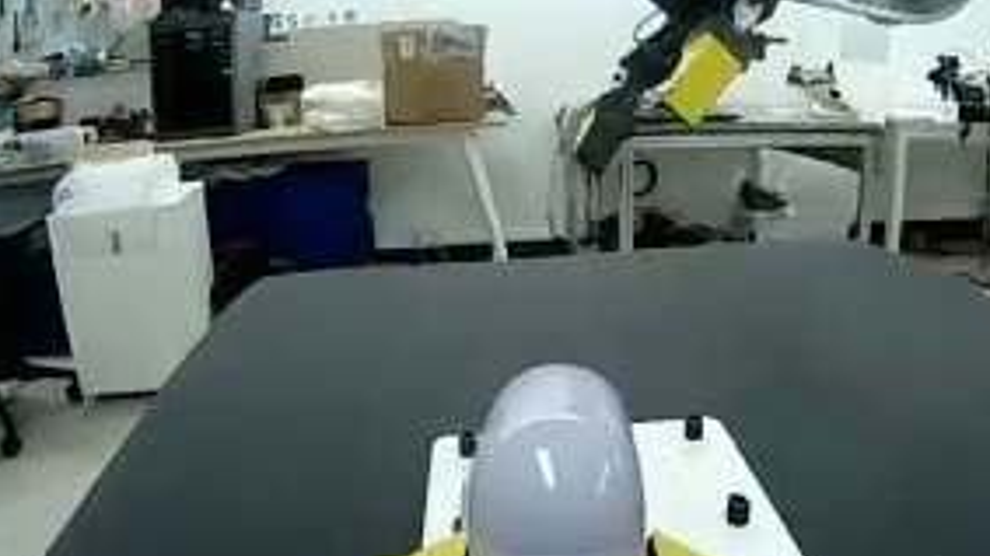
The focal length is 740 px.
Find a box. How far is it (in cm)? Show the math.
Pixel: (432, 61)
Edges: (383, 73), (484, 73)
Size in the image = 484 - 383 = 101 px
Real size ≈ 34.9 cm
Distance from the camera = focal length · real size / size in the image = 740 · 34.9 / 101 = 255.7 cm
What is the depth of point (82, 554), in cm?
28.2
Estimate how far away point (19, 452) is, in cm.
166.9
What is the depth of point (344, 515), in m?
0.33
